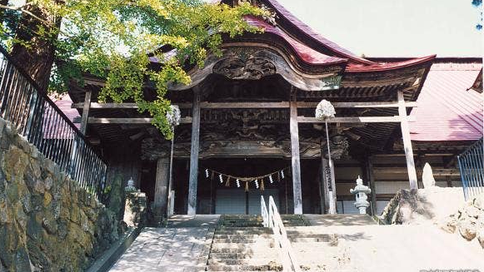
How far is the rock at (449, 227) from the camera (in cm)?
745.7
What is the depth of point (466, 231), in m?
6.87
